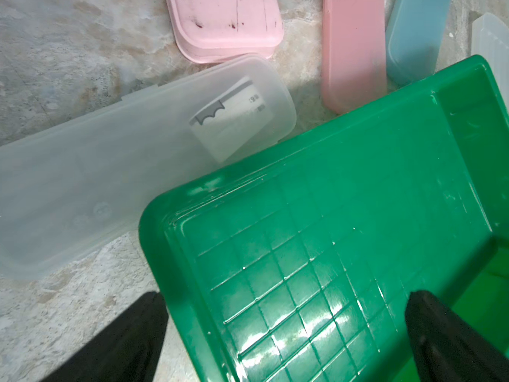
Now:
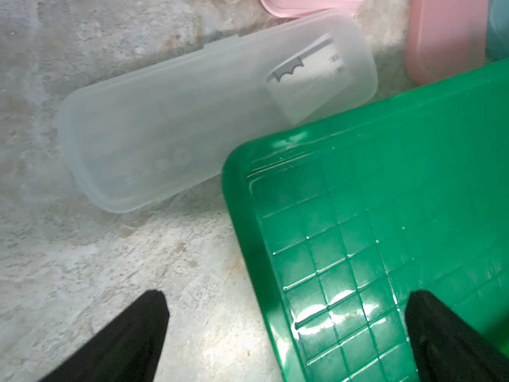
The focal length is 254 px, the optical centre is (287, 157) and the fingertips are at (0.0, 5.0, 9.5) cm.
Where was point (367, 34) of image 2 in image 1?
[285, 73]
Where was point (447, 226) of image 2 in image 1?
[369, 236]
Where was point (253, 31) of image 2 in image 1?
[174, 79]
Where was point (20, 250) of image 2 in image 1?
out of view
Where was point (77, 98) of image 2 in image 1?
out of view
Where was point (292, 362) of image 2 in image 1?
out of view
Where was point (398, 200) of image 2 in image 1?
[324, 219]
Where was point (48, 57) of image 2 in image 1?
out of view
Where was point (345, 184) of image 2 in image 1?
[274, 212]
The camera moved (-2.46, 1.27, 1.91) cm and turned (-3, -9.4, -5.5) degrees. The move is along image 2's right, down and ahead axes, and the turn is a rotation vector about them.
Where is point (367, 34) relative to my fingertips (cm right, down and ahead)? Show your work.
Same point in image 1: (285, 73)
Lens distortion: small
Corrected for the turn = (285, 73) rotated by (3, 9.4, 5.5) degrees = (336, 59)
Shift in x = 336 - 367 = -31 px
Pixels from centre = 336 - 287 = 49 px
Depth = (focal length · move right - pixels from centre · move ahead) / shift = (254 · (-2.46) - 49 · 1.91) / (-31) = (-624.84 - 93.59) / (-31) = -718.43 / (-31) = 23.2 cm
Right of the camera ≈ 7.3 cm
Down from the camera ≈ -10.5 cm
Offset = (right, down, depth) - fingertips = (7.3, -10.5, 23.2) - (0.0, 5.0, 9.5) = (7.3, -15.5, 13.7) cm
Would the fingertips close on that exact spot? no
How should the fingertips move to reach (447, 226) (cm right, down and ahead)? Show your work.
Same point in image 1: (369, 236)
Lens distortion: small
Corrected for the turn = (369, 236) rotated by (3, 9.4, 5.5) degrees = (408, 236)
Shift in x = 408 - 447 = -39 px
Pixels from centre = 408 - 287 = 121 px
Depth = (focal length · move right - pixels from centre · move ahead) / shift = (254 · (-2.46) - 121 · 1.91) / (-39) = (-624.84 - 231.11) / (-39) = -855.95 / (-39) = 21.9 cm
Right of the camera ≈ 13.8 cm
Down from the camera ≈ 5.6 cm
Offset = (right, down, depth) - fingertips = (13.8, 5.6, 21.9) - (0.0, 5.0, 9.5) = (13.8, 0.6, 12.4) cm
Would the fingertips close on that exact spot? no
